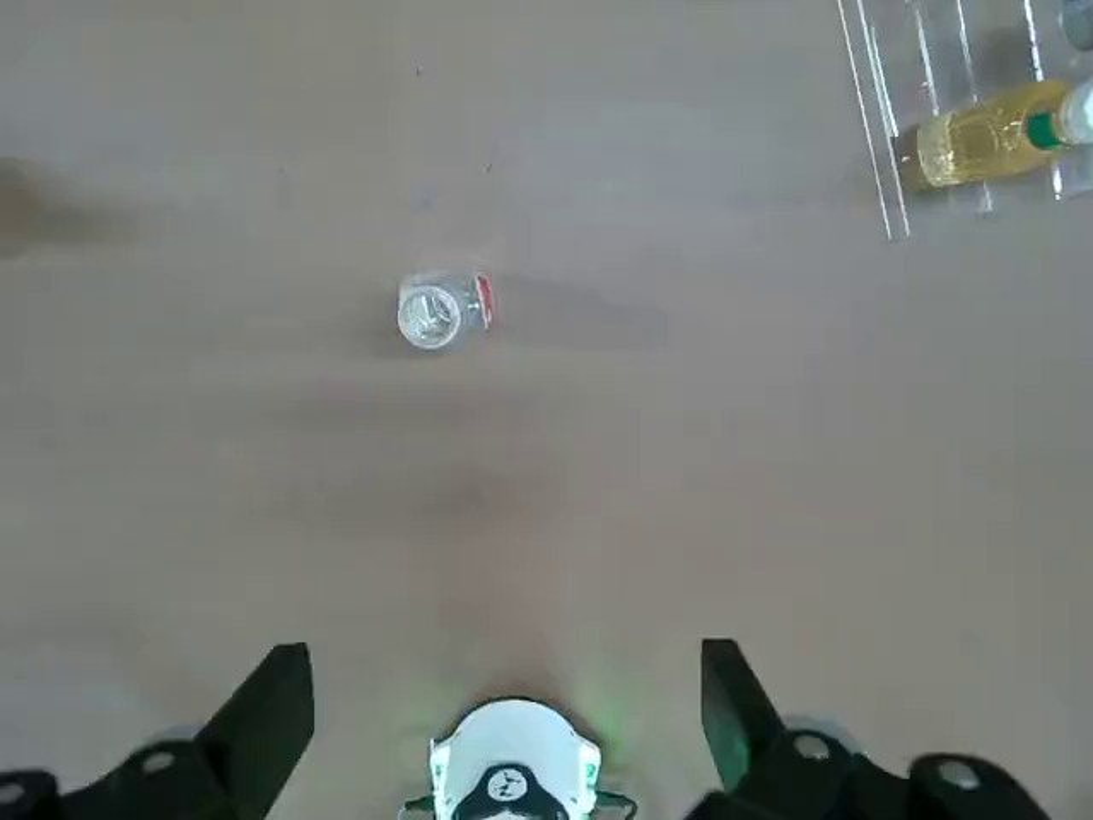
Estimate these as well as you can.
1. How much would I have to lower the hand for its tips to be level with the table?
499 millimeters
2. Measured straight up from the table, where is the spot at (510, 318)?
0 millimeters
